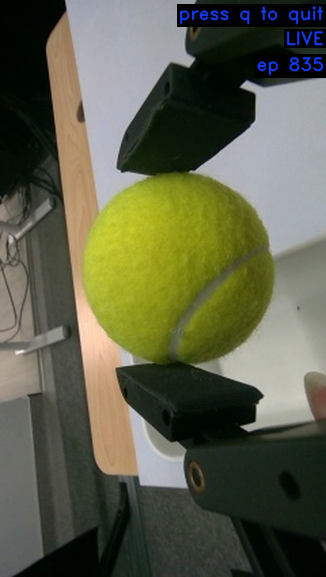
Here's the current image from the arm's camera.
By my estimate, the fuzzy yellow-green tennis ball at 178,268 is 7 centimeters from the camera.
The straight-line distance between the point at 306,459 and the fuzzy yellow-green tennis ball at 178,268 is 4 centimeters.
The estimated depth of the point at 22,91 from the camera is 135 centimeters.
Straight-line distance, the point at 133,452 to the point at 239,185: 32 centimeters.
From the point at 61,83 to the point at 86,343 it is 49 centimeters.
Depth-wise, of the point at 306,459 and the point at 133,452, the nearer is the point at 306,459.
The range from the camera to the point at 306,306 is 23 centimeters.
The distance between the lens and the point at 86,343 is 43 centimeters.
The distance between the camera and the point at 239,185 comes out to 28 centimeters.
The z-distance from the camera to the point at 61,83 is 55 centimeters.
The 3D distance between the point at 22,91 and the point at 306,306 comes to 164 centimeters.
